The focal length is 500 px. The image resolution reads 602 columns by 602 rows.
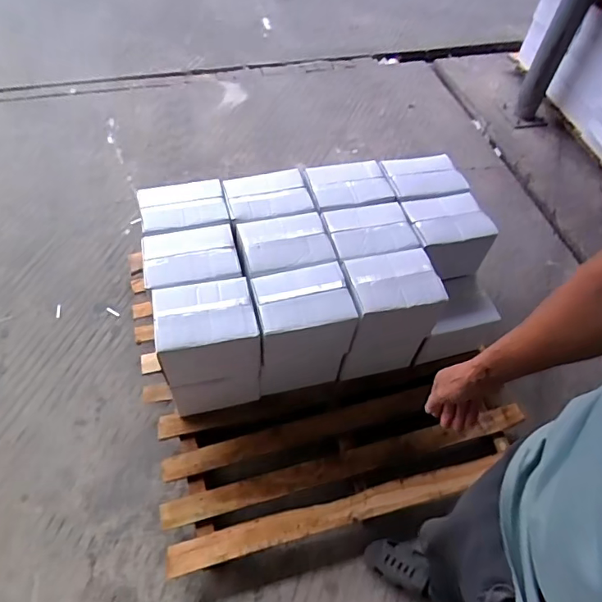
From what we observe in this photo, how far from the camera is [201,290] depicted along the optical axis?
117.4 centimetres

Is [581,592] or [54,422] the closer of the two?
[581,592]

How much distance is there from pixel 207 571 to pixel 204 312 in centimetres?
63.3

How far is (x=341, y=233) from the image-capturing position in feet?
4.38

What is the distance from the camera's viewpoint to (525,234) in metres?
2.05

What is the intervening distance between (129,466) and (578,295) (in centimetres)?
123.4

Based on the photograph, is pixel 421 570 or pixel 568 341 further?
pixel 421 570

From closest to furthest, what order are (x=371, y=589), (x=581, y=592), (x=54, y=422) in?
(x=581, y=592), (x=371, y=589), (x=54, y=422)

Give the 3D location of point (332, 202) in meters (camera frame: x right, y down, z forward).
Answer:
(0.089, -0.277, 1.400)

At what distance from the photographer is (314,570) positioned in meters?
1.26

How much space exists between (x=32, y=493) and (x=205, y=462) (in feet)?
1.51

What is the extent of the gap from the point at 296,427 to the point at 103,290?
88.9 cm

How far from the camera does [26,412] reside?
1440 millimetres

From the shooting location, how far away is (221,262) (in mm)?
1238

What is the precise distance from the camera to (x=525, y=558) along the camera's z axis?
17.50 inches

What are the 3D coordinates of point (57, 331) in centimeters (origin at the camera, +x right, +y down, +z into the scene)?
(-79.5, 10.0, 162.6)

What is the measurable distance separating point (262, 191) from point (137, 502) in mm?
903

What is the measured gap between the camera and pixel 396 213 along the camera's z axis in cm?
141.0

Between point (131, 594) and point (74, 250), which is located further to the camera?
point (74, 250)

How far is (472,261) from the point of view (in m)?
1.47

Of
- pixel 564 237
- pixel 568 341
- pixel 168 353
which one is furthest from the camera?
pixel 564 237

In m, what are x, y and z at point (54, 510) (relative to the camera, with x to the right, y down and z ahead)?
(-0.634, 0.539, 1.284)

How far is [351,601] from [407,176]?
1150 mm
